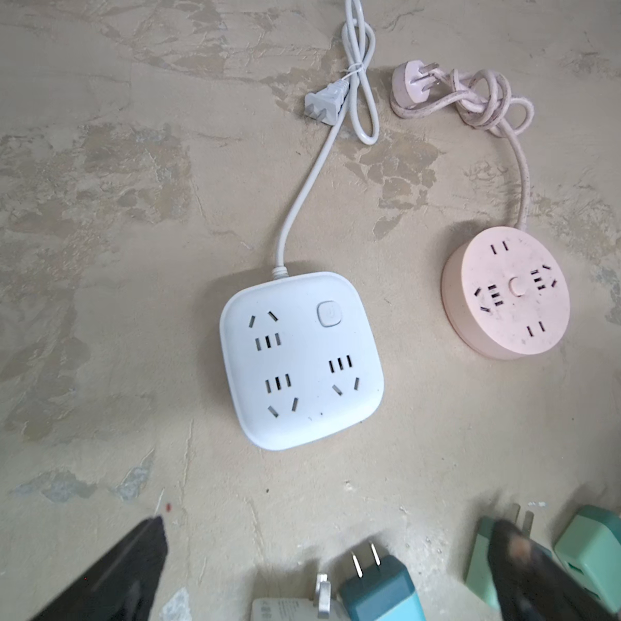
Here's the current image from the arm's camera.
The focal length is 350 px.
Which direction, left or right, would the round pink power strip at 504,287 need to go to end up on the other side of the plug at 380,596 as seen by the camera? left
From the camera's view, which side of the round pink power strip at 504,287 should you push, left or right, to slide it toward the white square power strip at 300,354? right
